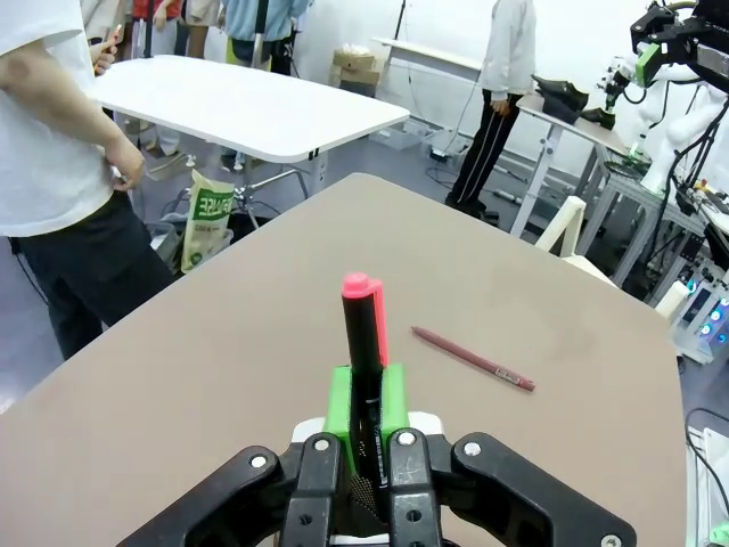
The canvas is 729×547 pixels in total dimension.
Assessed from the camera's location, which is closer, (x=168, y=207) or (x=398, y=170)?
(x=168, y=207)

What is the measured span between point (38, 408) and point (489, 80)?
7.757 ft

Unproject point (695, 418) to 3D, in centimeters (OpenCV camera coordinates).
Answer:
(174.1, 72.6, 160.8)

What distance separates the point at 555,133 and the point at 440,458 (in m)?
2.005

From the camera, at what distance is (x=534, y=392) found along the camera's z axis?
1.287 ft

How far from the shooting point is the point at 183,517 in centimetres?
7.8

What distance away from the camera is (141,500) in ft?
0.773

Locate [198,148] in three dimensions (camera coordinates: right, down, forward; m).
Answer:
(-1.240, -0.981, 2.771)

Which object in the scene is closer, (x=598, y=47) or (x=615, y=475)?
(x=615, y=475)

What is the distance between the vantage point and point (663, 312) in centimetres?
76.4

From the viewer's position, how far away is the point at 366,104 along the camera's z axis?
111.4cm

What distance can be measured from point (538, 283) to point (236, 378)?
423 mm

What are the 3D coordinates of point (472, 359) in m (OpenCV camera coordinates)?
(0.107, 0.079, 0.408)

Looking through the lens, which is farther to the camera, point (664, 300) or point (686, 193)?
point (686, 193)

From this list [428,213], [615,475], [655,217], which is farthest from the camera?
[655,217]

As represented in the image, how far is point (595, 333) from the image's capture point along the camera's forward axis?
490 millimetres

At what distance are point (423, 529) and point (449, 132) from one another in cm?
398.4

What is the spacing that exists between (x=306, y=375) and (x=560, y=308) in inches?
13.97

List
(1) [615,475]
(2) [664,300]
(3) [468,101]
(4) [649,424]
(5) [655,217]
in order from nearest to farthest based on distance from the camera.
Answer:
(1) [615,475] → (4) [649,424] → (2) [664,300] → (5) [655,217] → (3) [468,101]

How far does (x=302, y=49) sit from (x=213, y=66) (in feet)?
11.471

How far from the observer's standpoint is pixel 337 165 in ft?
9.686

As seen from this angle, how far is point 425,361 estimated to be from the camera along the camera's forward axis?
39.9 cm

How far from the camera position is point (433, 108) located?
3.733 m
